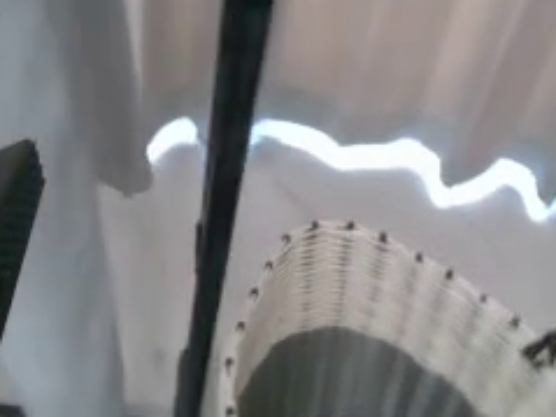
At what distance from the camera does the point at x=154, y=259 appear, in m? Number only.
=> 1.3
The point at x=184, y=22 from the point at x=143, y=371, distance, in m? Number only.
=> 0.6
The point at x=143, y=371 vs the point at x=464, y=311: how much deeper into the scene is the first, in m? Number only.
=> 0.4
